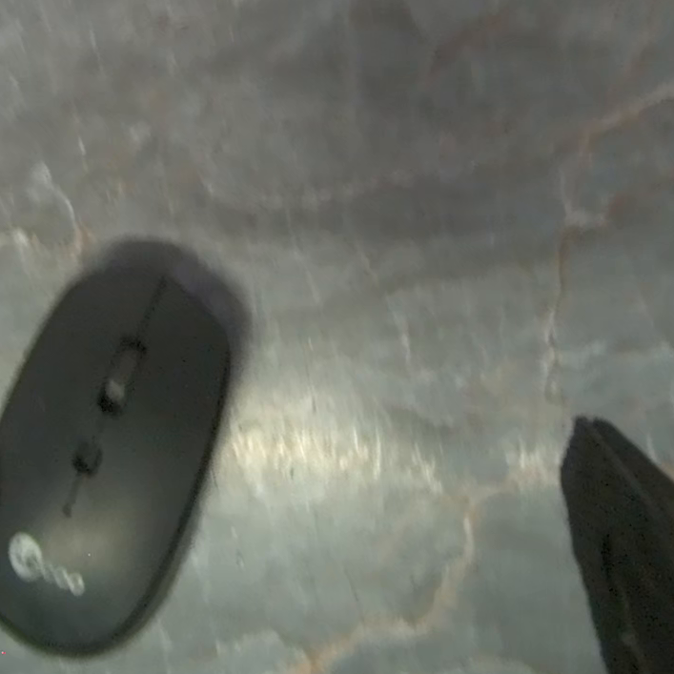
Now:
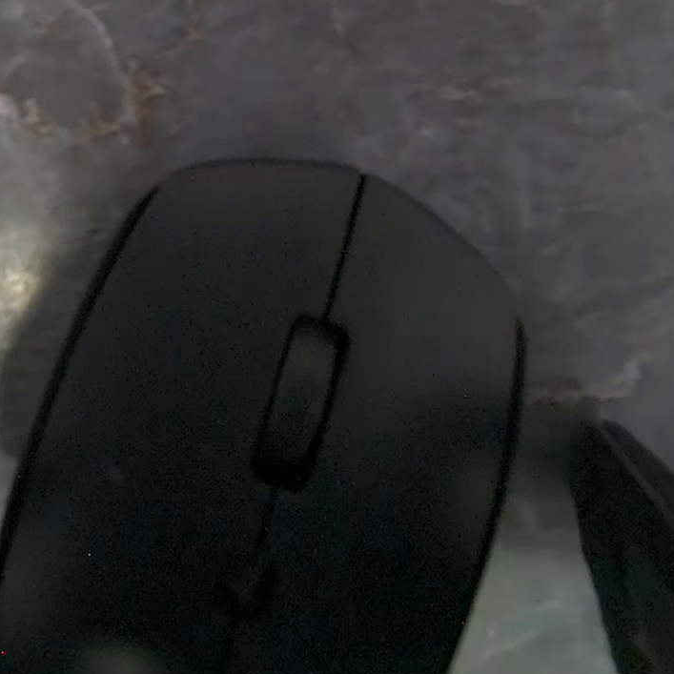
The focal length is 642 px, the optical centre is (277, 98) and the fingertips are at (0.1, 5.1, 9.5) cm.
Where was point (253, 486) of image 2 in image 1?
[97, 412]
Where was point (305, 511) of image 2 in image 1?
[118, 425]
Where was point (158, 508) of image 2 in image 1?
[56, 419]
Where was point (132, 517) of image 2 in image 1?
[44, 429]
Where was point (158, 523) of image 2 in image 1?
[55, 434]
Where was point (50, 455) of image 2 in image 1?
[14, 397]
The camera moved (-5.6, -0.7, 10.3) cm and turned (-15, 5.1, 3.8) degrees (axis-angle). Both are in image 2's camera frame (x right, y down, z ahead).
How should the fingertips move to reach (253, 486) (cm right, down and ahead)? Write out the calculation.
Match in image 1: (97, 412)
Lens distortion: small
Without the rotation = (97, 412) rotated by (15, -5.1, -3.8) degrees = (67, 241)
Disparity in y = 241 - 486 = -245 px
Pixels from centre = 241 - 98 = 143 px
Depth = (focal length * move down - pixels from centre * move ahead) / disparity = (642 * (-0.7) - 143 * 10.3) / (-245) = (-449.4 - 1472.9) / (-245) = -1922.3 / (-245) = 7.8 cm
Right of the camera ≈ -0.3 cm
Down from the camera ≈ 4.4 cm
From the fingertips = (right, down, depth) - fingertips = (-0.3, 4.4, 7.8) - (0.1, 5.1, 9.5) = (-0.4, -0.7, -1.7) cm
Between the fingers? maybe
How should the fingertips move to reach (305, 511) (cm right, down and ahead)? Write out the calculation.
Match in image 1: (118, 425)
Lens distortion: small, but non-square pixels can throw off triangulation
Depth ≈ 7.6 cm
Right of the camera ≈ 0.3 cm
Down from the camera ≈ 4.6 cm
From the fingertips = (right, down, depth) - fingertips = (0.3, 4.6, 7.6) - (0.1, 5.1, 9.5) = (0.2, -0.5, -1.9) cm
Between the fingers? maybe
